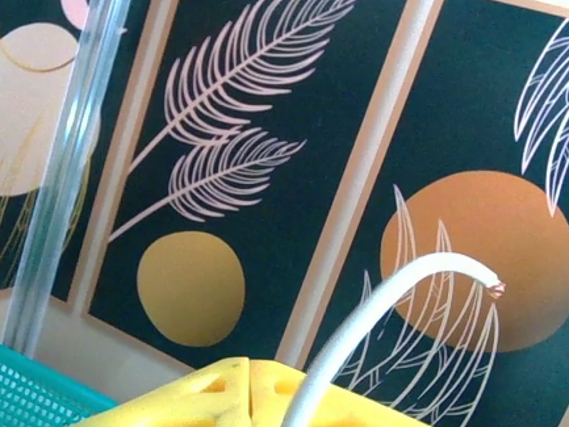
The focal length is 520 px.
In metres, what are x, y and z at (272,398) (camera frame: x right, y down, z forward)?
(-0.002, 0.027, 0.077)

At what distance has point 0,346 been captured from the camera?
0.654 meters

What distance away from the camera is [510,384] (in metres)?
0.676

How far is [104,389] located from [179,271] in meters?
0.244

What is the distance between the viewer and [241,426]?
0.068 metres

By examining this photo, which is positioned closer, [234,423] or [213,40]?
[234,423]

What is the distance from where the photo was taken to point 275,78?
707 mm

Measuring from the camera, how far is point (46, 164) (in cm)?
77.1

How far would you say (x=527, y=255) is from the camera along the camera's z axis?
655 mm

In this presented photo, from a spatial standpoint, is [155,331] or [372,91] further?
[155,331]

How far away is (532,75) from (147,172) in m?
0.527

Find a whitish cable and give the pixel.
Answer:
(344,338)

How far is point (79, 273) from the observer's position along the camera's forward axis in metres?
0.822

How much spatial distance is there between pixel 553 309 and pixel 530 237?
0.298 ft

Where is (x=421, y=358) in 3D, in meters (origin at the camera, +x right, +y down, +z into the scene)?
(0.176, 0.188, 0.699)

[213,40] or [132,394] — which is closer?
[213,40]

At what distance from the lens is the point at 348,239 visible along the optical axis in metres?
0.707

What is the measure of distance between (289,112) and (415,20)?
195 millimetres
